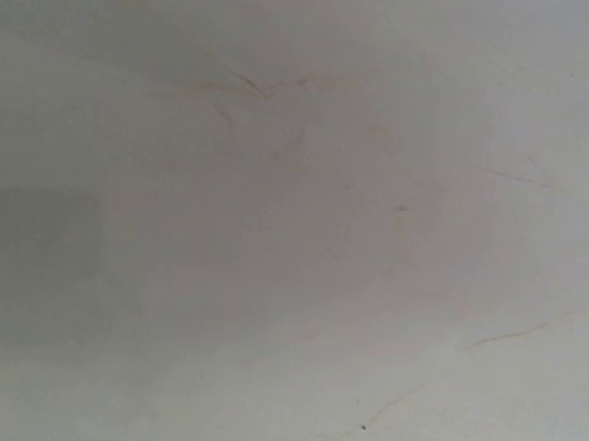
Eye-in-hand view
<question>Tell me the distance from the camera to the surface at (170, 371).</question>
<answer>About 143 millimetres</answer>
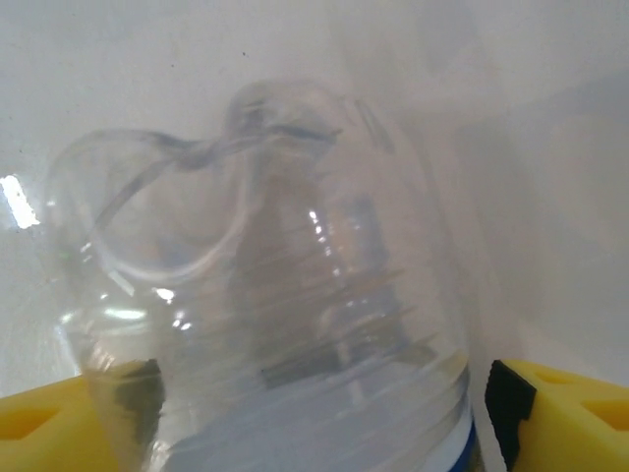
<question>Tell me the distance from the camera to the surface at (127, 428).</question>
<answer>About 80 millimetres</answer>
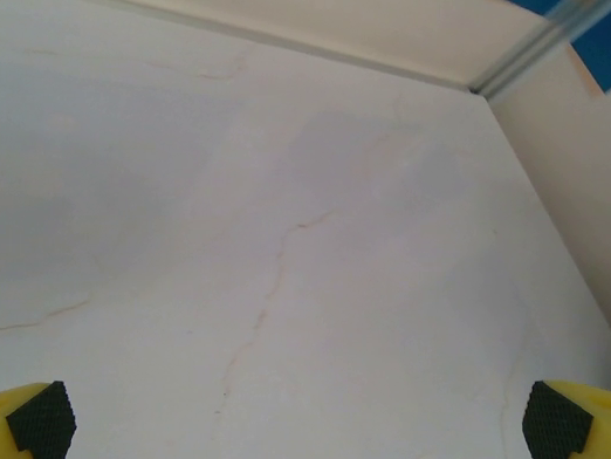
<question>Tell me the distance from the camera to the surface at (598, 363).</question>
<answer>About 556 millimetres</answer>
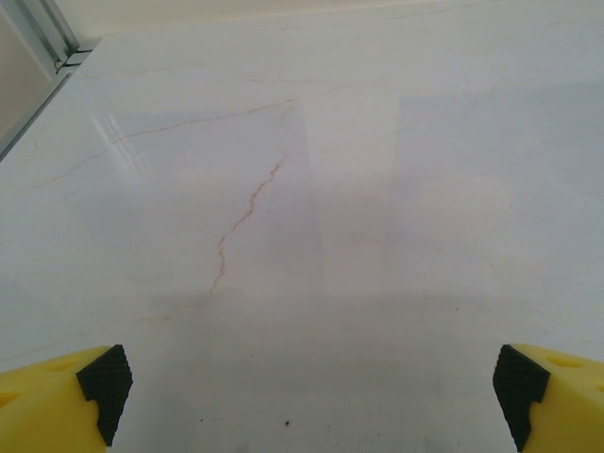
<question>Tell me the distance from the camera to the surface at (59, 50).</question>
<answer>About 414 millimetres</answer>
